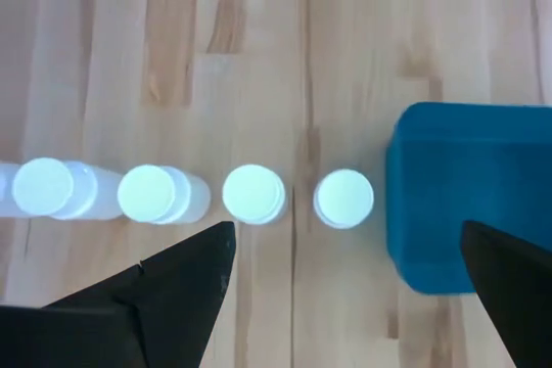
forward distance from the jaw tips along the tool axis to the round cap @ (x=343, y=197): 0.101 metres
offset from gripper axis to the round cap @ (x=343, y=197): right 0.001 metres and down 0.029 metres
